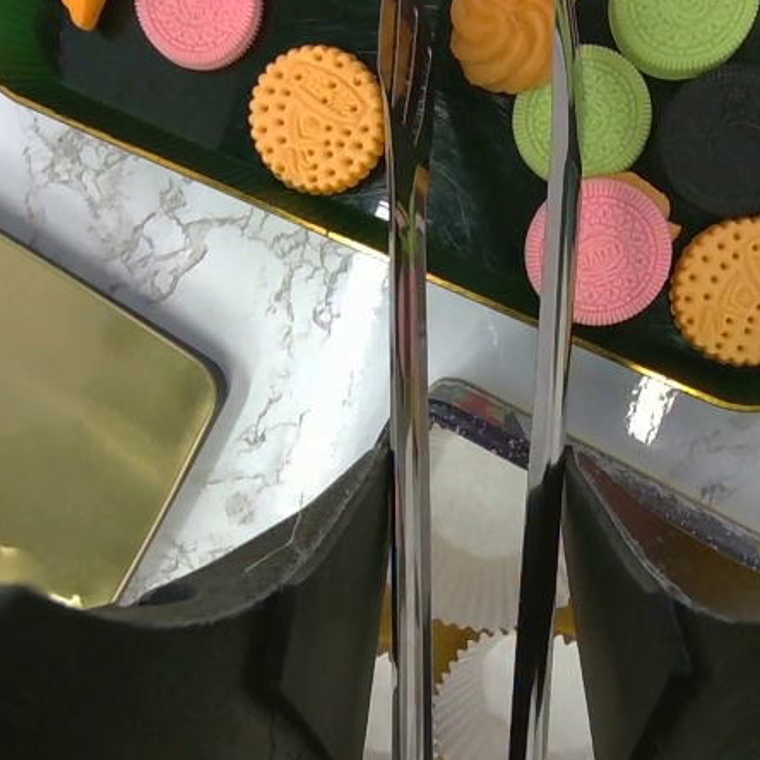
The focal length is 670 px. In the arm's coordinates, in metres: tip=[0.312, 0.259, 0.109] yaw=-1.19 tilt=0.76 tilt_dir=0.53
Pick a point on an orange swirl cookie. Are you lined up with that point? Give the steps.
Orange swirl cookie: at (504, 11)
Where the gripper would land if it went straight down: (499, 426)
Error right in the picture ≈ 0.001 m
Error up in the picture ≈ 0.126 m
Picture right, in the arm's axes = (cos(yaw), sin(yaw)) = (cos(-1.19), sin(-1.19)) = (0.372, -0.928)
Picture up, in the arm's axes = (-sin(yaw), cos(yaw)) = (0.928, 0.372)
Move = error right × picture right + error up × picture up = 0.001 × (0.372, -0.928) + 0.126 × (0.928, 0.372) = (0.117, 0.046) m
New position = tip + move = (0.312, 0.259) + (0.117, 0.046) = (0.429, 0.305) m
Length of the move = √(0.117² + 0.046²) = 0.126 m
Lined up (within 0.02 m)? 0.126 ≥ 0.02, so no
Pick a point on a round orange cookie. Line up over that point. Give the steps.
Round orange cookie: at (317, 101)
Where the gripper would land if it went straight down: (499, 426)
Error right in the picture ≈ -0.062 m
Error up in the picture ≈ 0.103 m
Picture right, in the arm's axes = (cos(yaw), sin(yaw)) = (cos(-1.19), sin(-1.19)) = (0.372, -0.928)
Picture up, in the arm's axes = (-sin(yaw), cos(yaw)) = (0.928, 0.372)
Move = error right × picture right + error up × picture up = -0.062 × (0.372, -0.928) + 0.103 × (0.928, 0.372) = (0.073, 0.096) m
New position = tip + move = (0.312, 0.259) + (0.073, 0.096) = (0.385, 0.355) m
Length of the move = √(0.073² + 0.096²) = 0.121 m
Lined up to begin with (within 0.02 m)? 0.121 ≥ 0.02, so no
